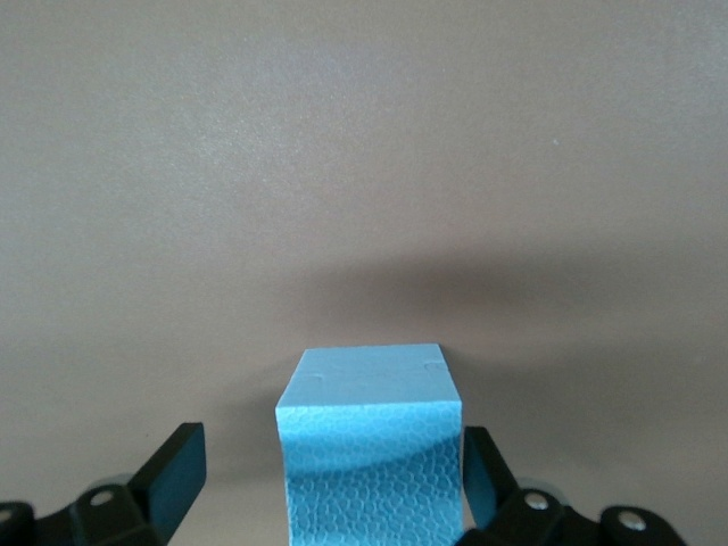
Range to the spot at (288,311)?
195 millimeters.

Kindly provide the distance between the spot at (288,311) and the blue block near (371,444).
80 millimeters.

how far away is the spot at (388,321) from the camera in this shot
194 millimeters.

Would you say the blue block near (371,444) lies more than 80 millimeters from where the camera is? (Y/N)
Y.

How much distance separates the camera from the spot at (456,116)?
182 millimeters.

